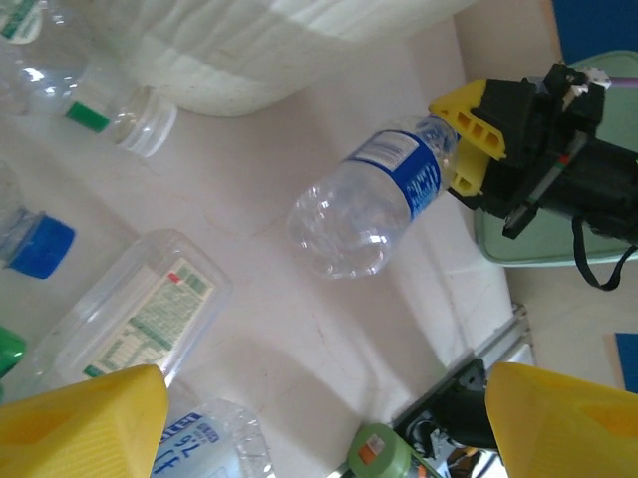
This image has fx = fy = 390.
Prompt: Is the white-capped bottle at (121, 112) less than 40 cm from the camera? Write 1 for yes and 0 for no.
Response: 1

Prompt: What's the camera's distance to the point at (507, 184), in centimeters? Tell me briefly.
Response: The point at (507, 184) sits about 28.4 cm away.

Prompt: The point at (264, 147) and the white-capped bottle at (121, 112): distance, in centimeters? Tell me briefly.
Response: Looks like 13.6 cm.

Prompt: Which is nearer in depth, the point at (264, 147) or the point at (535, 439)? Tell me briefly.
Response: The nearer one is the point at (535, 439).

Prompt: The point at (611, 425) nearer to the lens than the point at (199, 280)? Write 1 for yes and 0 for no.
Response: 1

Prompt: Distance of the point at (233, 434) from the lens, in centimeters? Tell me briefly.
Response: Roughly 22.5 cm from the viewpoint.

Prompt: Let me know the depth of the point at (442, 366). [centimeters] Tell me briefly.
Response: About 48.3 cm.

